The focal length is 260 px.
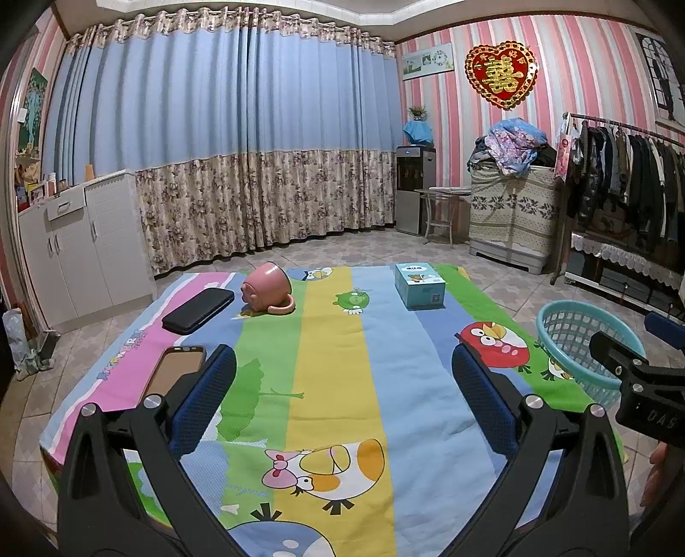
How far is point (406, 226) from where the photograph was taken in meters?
3.025

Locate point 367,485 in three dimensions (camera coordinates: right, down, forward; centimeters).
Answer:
(2.0, 17.0, 16.0)

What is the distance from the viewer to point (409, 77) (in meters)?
2.600

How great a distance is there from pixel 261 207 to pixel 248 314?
213.1 centimetres

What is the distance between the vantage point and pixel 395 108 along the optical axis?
282.8cm

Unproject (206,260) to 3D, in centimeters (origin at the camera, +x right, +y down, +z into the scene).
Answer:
(-125.1, -11.3, 221.4)

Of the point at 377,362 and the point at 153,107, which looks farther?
the point at 153,107

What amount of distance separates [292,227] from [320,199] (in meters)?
0.428

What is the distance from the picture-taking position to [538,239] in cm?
165.3

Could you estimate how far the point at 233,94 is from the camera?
1.837 metres

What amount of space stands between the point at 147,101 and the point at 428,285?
2.508 meters

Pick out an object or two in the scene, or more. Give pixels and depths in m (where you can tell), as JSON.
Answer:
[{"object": "covered cabinet", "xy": [514, 214], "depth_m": 1.769}, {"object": "clothes rack", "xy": [625, 172]}, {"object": "cartoon-print cloth", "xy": [334, 386], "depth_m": 0.289}, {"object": "light blue box", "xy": [418, 285], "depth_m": 0.442}, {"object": "water dispenser", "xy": [413, 189]}, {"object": "phone", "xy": [178, 373]}]

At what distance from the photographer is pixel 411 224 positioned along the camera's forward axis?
116.25 inches

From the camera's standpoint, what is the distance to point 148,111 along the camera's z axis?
4.768ft

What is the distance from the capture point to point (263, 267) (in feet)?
1.527

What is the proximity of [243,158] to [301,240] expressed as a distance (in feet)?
3.518

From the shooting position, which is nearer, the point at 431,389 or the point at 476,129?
the point at 431,389

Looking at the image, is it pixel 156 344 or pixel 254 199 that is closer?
pixel 156 344
